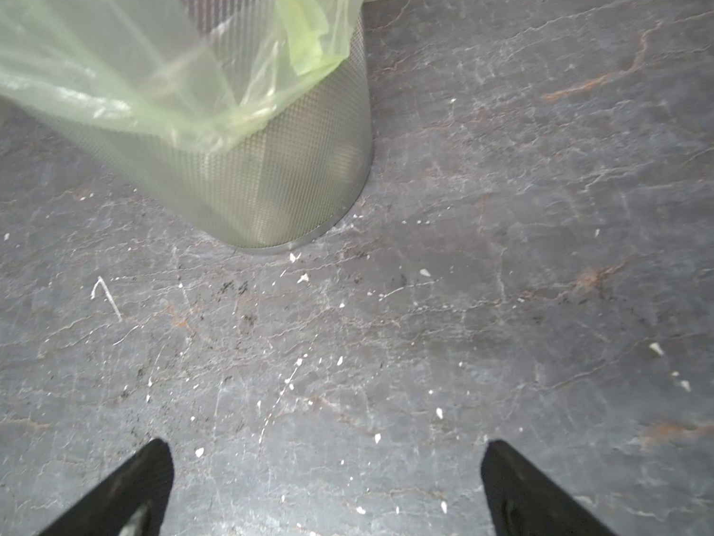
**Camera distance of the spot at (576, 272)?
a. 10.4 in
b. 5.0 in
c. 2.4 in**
a.

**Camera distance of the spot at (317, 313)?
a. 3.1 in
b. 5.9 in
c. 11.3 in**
c.

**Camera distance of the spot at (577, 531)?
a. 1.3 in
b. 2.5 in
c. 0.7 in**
b.

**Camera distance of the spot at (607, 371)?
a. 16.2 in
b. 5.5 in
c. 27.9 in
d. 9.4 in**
d.

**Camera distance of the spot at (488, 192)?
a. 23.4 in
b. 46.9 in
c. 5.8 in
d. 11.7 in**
d.

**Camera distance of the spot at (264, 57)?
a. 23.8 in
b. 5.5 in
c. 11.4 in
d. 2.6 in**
b.

